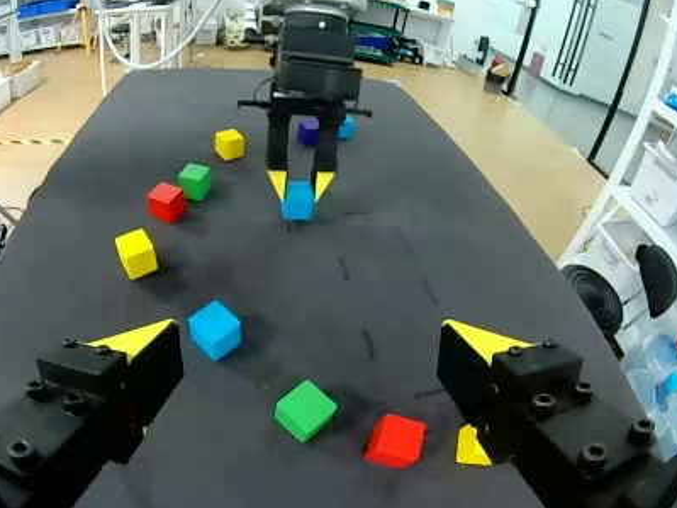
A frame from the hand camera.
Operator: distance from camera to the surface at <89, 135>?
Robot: 446 mm
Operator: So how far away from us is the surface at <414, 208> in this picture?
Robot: 465 mm
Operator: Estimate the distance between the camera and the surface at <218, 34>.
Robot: 3263 mm
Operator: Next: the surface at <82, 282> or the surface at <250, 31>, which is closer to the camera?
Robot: the surface at <82, 282>
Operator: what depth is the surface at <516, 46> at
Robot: 3555 mm
